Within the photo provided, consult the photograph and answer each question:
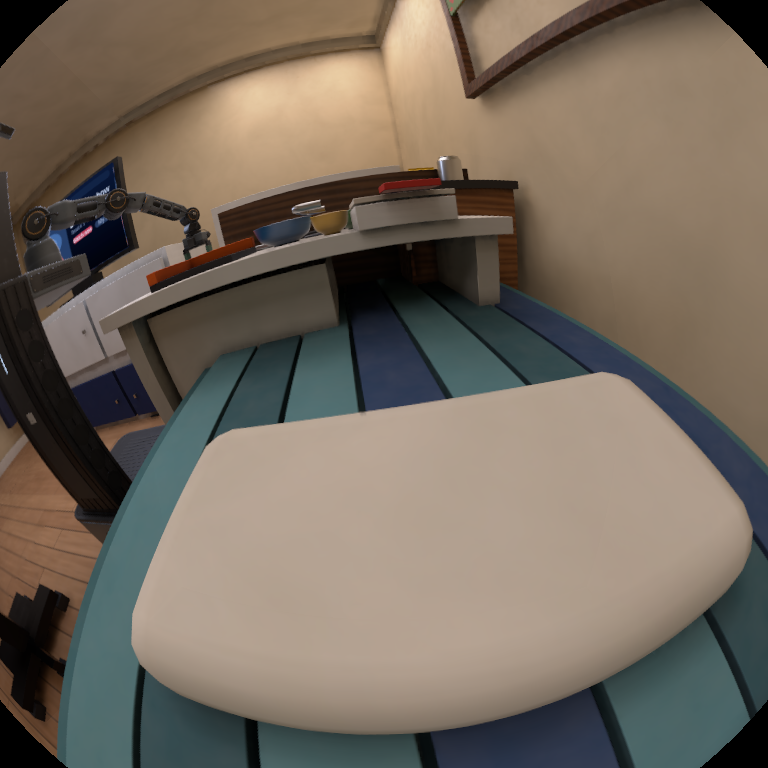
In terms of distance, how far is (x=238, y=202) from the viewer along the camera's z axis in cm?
118.1

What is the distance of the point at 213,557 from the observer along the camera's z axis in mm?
151

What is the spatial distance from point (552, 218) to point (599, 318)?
0.35 metres

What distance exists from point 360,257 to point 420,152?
132.6cm

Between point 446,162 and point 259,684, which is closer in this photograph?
point 259,684

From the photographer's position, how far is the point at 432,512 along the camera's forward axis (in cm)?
16.9

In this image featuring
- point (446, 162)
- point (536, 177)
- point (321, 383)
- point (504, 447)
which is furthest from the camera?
point (446, 162)

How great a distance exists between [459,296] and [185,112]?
3.08 metres

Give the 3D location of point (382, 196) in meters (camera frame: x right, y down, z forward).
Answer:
(-0.003, -0.348, 0.482)

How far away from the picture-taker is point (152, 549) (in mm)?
225

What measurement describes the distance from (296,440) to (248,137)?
113.33 inches

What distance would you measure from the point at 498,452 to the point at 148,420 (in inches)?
84.39

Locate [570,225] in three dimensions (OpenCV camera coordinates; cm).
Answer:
(54.2, -46.1, 66.9)

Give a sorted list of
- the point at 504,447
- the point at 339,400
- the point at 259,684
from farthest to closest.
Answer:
1. the point at 339,400
2. the point at 504,447
3. the point at 259,684

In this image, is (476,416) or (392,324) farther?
(392,324)

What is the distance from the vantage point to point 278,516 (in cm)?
18.0

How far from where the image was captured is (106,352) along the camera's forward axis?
128.1 centimetres

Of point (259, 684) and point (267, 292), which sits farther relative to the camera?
point (267, 292)

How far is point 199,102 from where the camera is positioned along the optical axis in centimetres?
145.7

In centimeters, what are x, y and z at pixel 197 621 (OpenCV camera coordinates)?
(-10.8, 13.8, 11.1)

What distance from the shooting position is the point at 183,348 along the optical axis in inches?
25.98

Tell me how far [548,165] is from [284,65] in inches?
104.47

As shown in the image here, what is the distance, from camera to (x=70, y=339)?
116.8cm
